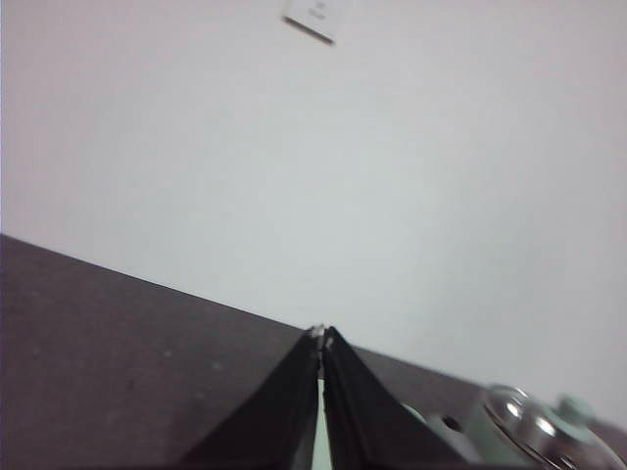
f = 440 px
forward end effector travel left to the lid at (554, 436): 23.0 cm
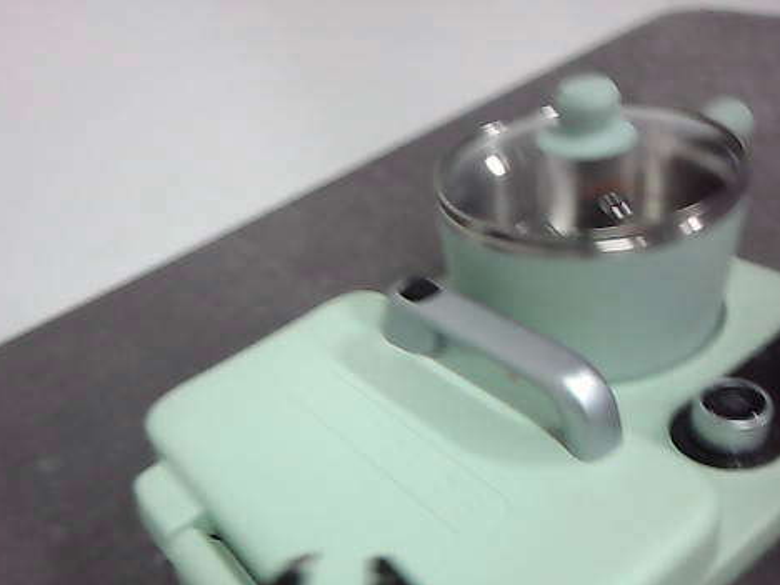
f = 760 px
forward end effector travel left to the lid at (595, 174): 29.5 cm
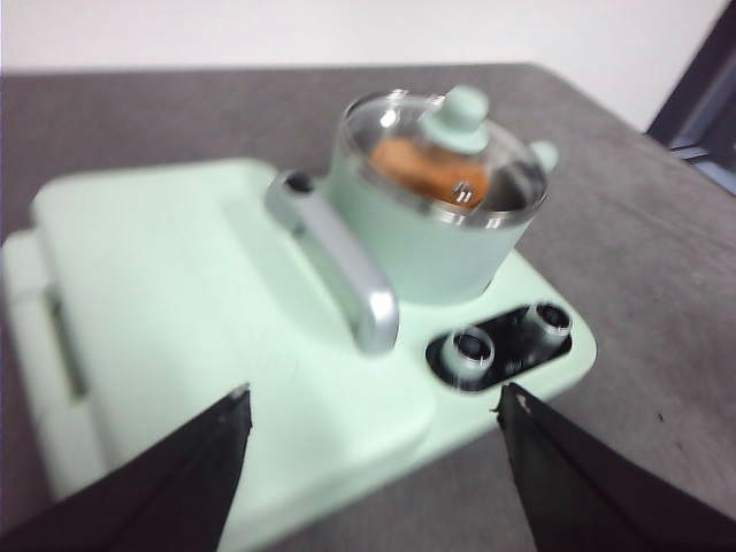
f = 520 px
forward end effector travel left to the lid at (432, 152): 27.1 cm
